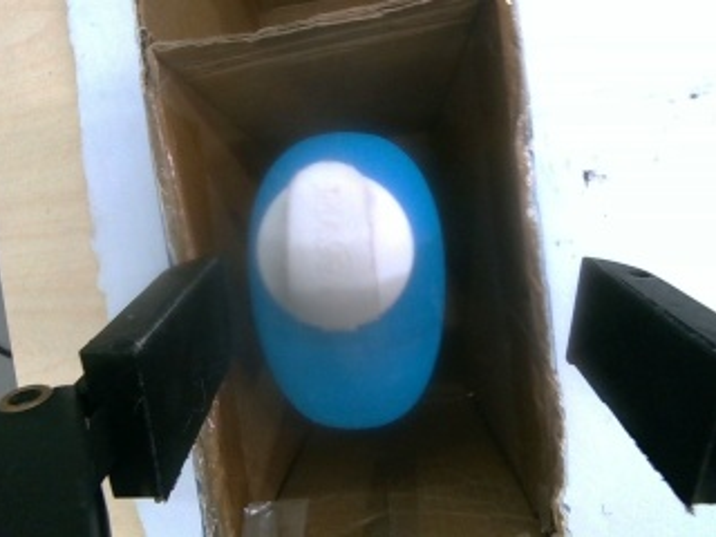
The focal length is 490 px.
- i need the depth for point (271,289)
Use centimetres. Round it.
- 10 centimetres
- i need the depth for point (184,184)
Use centimetres. Round it.
- 14 centimetres
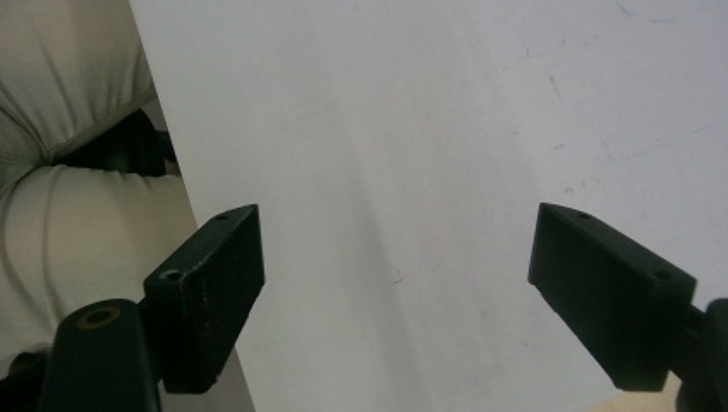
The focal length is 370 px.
- i need the depth for point (177,236)
Use centimetres. Round it.
- 35 centimetres
- i need the depth for point (48,340)
Use centimetres. Round it.
- 34 centimetres
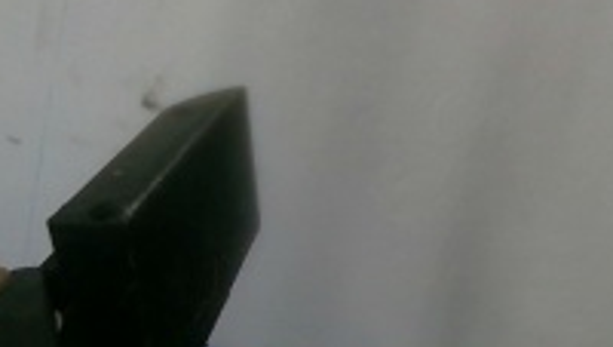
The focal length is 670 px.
- i need the depth for point (145,56)
Use centimetres. Round it.
- 25 centimetres
- i need the depth for point (360,148)
Use centimetres. Round it.
- 23 centimetres
